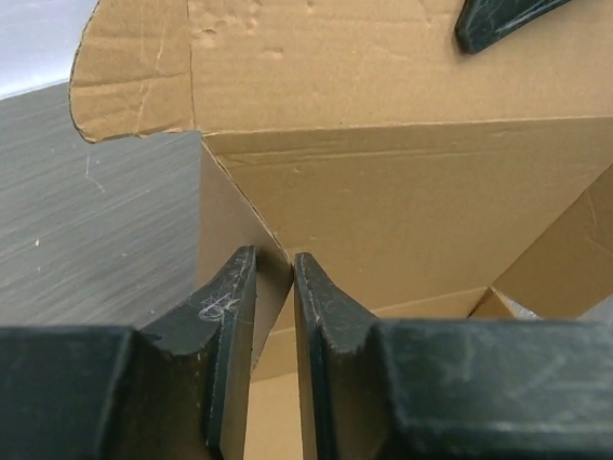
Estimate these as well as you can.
Distance from the claw tips to the box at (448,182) is estimated at 11.5 centimetres.
